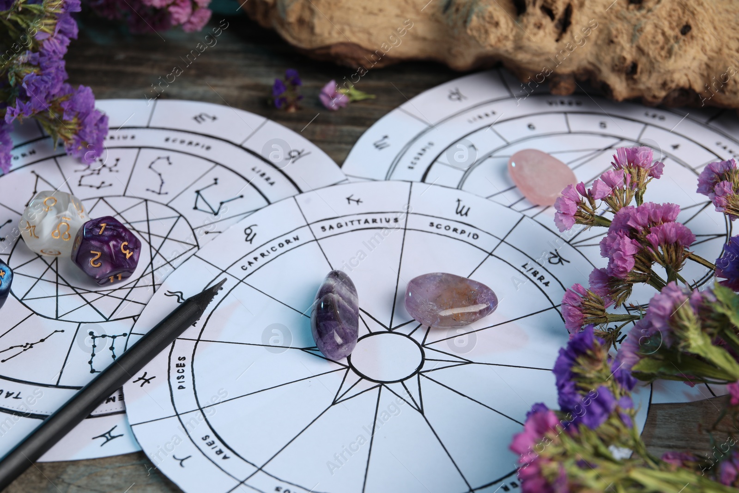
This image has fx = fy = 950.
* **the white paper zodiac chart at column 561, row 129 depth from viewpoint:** 35.3 cm
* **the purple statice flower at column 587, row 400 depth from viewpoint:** 22.8 cm
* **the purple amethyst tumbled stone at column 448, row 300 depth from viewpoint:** 27.7 cm
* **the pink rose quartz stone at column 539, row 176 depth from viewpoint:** 32.3 cm
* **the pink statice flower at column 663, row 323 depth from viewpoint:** 23.0 cm
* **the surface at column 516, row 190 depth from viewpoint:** 32.8 cm
